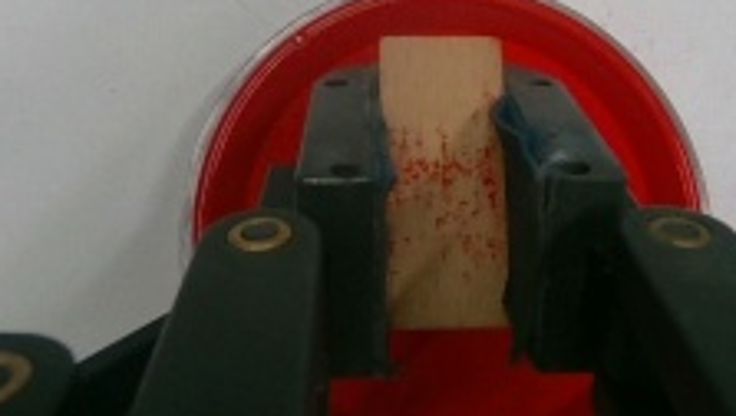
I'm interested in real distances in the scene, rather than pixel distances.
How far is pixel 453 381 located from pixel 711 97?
0.067 meters

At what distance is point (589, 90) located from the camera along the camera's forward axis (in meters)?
0.109

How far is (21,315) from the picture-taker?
11.7 cm

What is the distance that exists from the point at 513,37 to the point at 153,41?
6.1 cm

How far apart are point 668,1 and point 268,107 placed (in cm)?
7.3

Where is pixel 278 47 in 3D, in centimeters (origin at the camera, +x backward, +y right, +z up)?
(-10.7, -1.3, 2.4)

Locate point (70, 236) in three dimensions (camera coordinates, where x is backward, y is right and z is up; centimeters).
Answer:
(-11.9, -4.8, -0.4)

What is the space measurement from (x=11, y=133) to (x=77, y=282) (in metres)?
0.028

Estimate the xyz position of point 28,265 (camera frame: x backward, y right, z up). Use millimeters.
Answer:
(-118, -55, -9)

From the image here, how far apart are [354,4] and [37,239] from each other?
0.210 ft

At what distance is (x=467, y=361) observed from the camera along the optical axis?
0.334 ft

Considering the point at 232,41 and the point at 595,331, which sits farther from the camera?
the point at 232,41

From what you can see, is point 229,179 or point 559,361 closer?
point 559,361

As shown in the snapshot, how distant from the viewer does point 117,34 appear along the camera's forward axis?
0.402 feet

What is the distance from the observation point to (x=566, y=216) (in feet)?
0.261

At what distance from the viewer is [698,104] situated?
0.399 feet

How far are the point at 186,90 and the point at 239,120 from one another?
0.021 meters

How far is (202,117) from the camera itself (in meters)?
0.121

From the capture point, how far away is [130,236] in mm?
119

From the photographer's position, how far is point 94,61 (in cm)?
12.2
